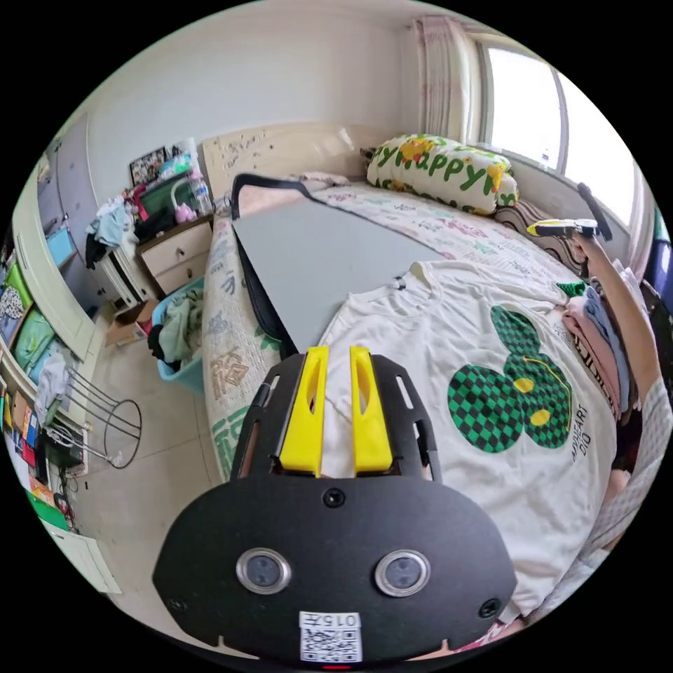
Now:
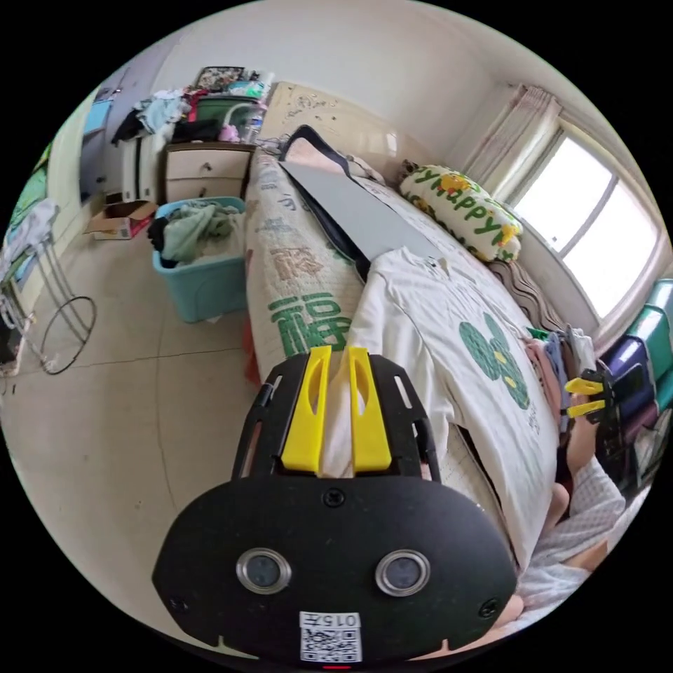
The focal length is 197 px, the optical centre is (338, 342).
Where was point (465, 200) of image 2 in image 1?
[435, 160]
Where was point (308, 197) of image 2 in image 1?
[247, 266]
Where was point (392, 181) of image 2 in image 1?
[360, 175]
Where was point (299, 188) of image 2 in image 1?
[242, 256]
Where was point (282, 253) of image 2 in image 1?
[216, 365]
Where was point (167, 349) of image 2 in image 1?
[204, 430]
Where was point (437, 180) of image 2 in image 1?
[398, 154]
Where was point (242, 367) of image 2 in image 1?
hidden
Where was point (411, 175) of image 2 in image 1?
[372, 161]
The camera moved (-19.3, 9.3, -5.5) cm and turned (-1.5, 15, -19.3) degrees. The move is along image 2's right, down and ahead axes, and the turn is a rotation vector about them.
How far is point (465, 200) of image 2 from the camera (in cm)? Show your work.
In image 1: (435, 160)
Lens distortion: too large to triangulate
Depth by eye ≈ 106.7 cm
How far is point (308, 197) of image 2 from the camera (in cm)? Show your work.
In image 1: (247, 266)
Lens distortion: too large to triangulate
Depth by eye ≈ 46.5 cm
